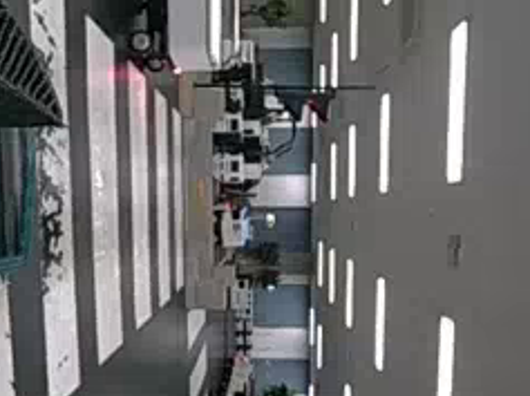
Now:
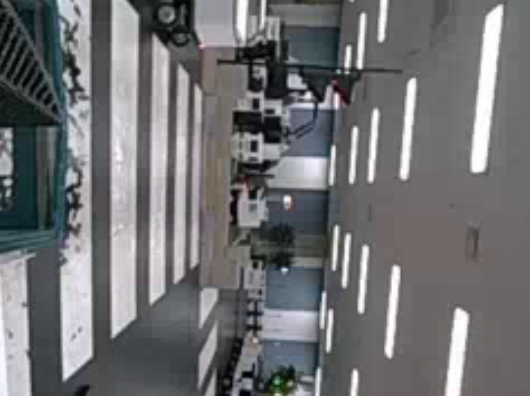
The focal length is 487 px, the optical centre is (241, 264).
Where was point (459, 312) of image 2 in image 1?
[445, 320]
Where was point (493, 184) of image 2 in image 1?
[469, 193]
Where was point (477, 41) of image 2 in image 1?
[445, 55]
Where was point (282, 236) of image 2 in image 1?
[267, 254]
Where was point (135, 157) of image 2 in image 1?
[115, 183]
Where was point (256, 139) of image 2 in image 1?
[236, 160]
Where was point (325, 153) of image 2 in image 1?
[305, 170]
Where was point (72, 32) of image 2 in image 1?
[47, 61]
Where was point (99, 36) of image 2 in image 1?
[74, 66]
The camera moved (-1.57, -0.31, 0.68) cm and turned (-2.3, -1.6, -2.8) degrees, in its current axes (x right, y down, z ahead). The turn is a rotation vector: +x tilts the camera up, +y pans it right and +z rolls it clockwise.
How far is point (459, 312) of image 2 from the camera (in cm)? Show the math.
In image 1: (445, 320)
Lens distortion: small
With the camera's turn undone = (445, 320) rotated by (2.3, 1.6, 2.8) degrees = (458, 311)
Disparity in x = 458 − 459 = -1 px, too small to triangulate
Depth ≈ 413.1 cm
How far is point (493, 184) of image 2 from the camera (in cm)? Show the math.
In image 1: (469, 193)
Lens distortion: small
With the camera's turn undone = (469, 193) rotated by (2.3, 1.6, 2.8) degrees = (491, 184)
Disparity in x = 491 − 493 = -2 px, too small to triangulate
Depth ≈ 366.4 cm
